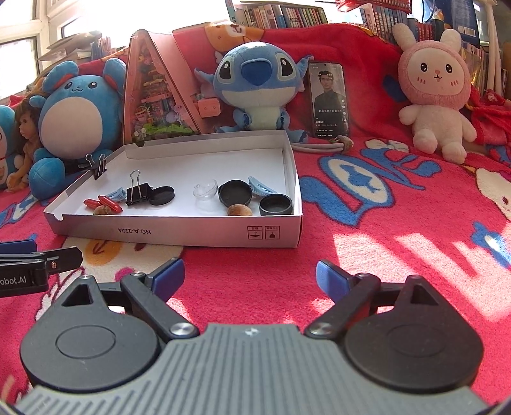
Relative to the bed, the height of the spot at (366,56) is 6.4 inches.
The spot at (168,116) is 2.7 inches above the bed.
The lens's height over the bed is 5.9 inches.
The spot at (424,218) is 0.0 inches above the bed.
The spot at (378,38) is 8.3 inches above the bed.
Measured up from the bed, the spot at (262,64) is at 5.6 inches.
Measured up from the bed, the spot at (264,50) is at 6.5 inches.
